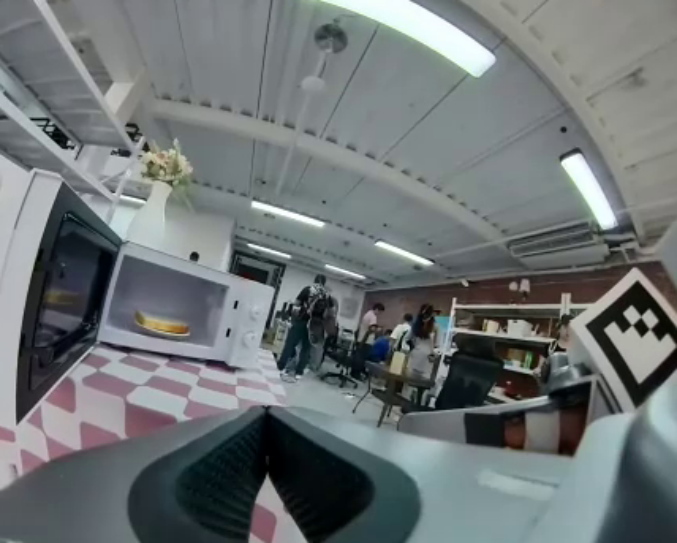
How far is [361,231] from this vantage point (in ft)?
15.64

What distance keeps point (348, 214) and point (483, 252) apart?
7.777ft

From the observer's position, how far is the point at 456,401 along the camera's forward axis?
73.44 inches

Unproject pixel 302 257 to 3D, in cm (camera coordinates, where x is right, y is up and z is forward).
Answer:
(-69.5, 29.0, 471.8)

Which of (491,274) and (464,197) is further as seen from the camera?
(491,274)

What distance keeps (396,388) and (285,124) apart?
314.1 cm

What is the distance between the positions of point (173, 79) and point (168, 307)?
2685mm

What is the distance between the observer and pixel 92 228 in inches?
7.87

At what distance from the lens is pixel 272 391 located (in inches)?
20.00

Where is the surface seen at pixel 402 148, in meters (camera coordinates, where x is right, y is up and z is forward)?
(0.728, 1.316, 2.513)

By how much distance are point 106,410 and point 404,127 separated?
277.8 centimetres

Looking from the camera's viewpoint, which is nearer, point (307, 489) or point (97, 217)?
point (307, 489)

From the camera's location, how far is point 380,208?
12.463 ft

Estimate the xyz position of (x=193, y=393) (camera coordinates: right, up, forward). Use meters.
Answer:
(-0.252, -0.223, 0.342)

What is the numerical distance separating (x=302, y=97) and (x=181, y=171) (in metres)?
2.03

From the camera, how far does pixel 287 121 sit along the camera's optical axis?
2.36m

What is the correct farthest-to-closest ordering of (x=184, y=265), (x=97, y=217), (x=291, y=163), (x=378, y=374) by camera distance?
(x=291, y=163) > (x=378, y=374) > (x=184, y=265) > (x=97, y=217)

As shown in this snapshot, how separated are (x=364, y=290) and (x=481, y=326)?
2330mm

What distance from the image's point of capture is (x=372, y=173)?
275.3cm

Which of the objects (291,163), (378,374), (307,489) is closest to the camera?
(307,489)

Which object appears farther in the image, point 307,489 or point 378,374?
point 378,374

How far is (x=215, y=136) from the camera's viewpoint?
2.60m

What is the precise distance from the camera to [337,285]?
4888 millimetres
